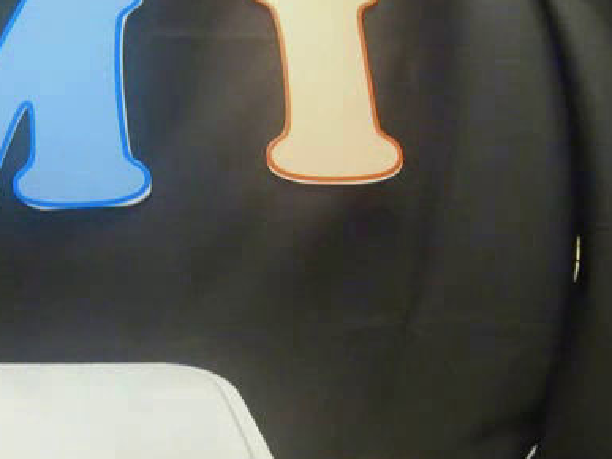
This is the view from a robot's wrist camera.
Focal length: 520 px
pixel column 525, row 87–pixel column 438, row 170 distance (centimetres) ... 23
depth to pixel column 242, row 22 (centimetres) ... 52
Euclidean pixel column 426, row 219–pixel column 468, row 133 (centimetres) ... 15
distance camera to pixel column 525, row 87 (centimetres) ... 67
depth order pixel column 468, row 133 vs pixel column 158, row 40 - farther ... pixel column 468, row 133
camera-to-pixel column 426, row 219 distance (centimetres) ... 62
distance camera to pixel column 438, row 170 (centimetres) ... 63
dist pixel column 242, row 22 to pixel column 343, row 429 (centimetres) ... 56
